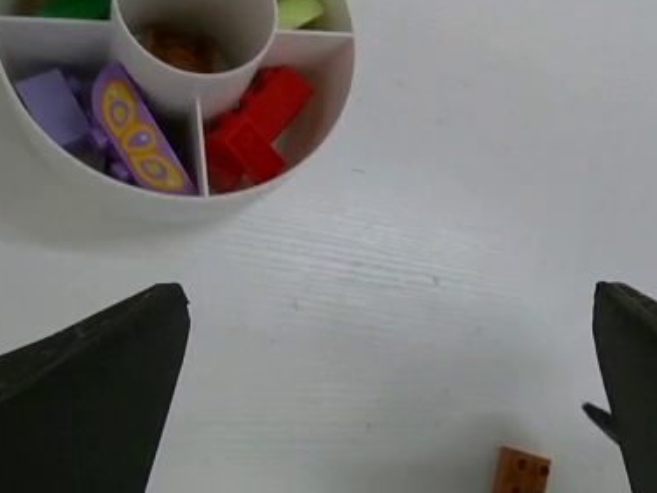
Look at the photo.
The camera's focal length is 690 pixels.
Which side of the orange lego at <521, 471> would I tap, right or left as seen in the image, to move it closer to the red lego at <238, 144>?
right
Suppose the gripper picks items starting from the bottom of the frame and working up. Which of the red lego at <238, 144> or the orange lego at <521, 471> does it pick second?
the red lego
Which direction would be a mistaken instruction for sliding from the red lego at <238, 144> over to the orange lego at <521, 471> in this image, left or right?
left
In a y-up frame laid over the photo, is the y component of the offset vector from the red lego at <238, 144> toward the orange lego at <521, 471> positive or negative?
negative
